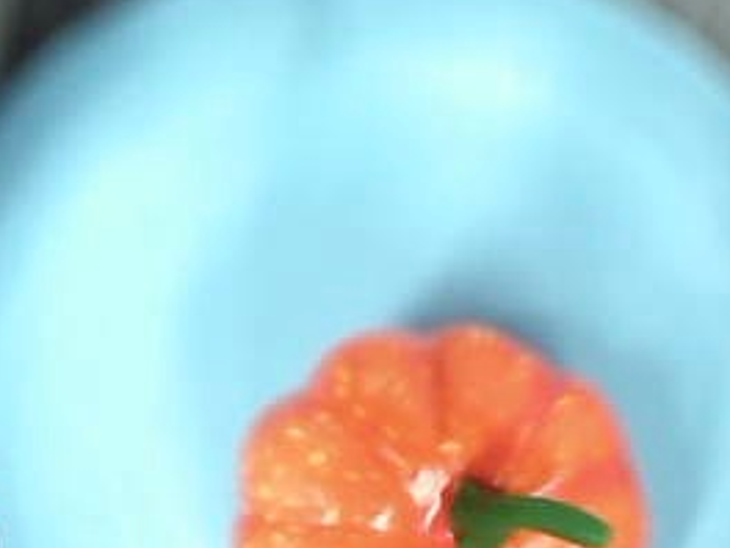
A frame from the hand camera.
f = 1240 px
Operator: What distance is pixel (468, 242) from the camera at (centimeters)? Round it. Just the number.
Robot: 27
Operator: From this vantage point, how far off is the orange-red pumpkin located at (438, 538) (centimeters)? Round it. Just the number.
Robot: 21
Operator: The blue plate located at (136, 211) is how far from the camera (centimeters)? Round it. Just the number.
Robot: 28
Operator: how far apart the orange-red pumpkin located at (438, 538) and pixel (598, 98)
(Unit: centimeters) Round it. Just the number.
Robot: 11
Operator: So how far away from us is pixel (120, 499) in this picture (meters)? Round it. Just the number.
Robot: 0.27
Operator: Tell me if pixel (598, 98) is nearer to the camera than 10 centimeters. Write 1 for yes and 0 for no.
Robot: 0
